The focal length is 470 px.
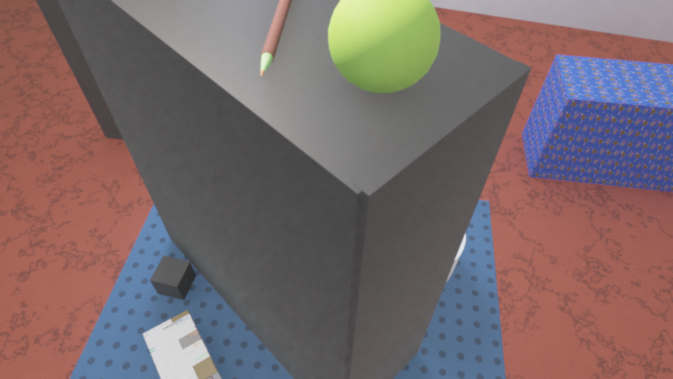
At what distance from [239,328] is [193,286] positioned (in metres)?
0.13

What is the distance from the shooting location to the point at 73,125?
231.5 centimetres

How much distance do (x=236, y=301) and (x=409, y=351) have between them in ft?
0.96

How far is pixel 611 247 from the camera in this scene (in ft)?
6.23

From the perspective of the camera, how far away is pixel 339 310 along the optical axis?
418mm

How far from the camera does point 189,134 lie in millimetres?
462

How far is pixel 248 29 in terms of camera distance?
0.39m

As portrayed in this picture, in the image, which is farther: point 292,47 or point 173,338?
point 173,338

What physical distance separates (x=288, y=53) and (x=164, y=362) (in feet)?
1.89

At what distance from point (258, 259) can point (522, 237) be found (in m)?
1.64

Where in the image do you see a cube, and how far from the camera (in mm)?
(173,277), 842 mm

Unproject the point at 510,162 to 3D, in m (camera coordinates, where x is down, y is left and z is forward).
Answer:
(-0.128, -0.814, 2.193)

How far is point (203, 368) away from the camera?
729mm

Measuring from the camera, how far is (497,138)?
0.40 metres

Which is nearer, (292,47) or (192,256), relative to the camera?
(292,47)

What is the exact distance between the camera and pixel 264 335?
76.9 centimetres

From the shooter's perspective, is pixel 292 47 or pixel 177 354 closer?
pixel 292 47

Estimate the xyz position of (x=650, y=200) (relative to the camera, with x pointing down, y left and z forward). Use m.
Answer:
(0.048, -1.376, 2.057)
